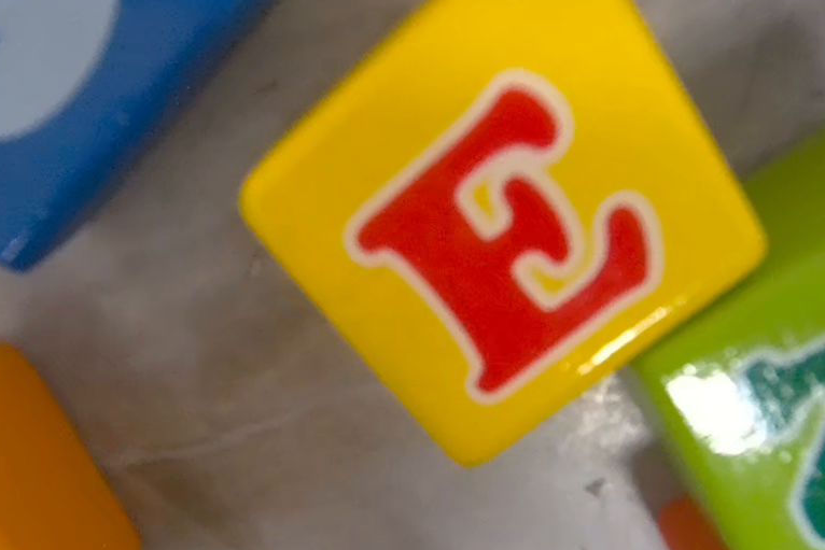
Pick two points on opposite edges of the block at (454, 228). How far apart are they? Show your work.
Actual span ≈ 2.8 cm
Edges: (331, 321), (670, 67)
Span in pixels = √((670 − 331)² + (321 − 67)²) = 424 px
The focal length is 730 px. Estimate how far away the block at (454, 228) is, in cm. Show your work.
Distance from the camera = focal length × actual span / span in pixels = 730 × 2.8 / 424 = 4.8 cm
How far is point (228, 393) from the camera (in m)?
0.078
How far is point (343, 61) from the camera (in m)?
0.065
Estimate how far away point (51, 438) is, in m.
0.073
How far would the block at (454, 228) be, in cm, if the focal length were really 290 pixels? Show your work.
Distance from the camera = focal length × actual span / span in pixels = 290 × 2.8 / 424 = 1.9 cm
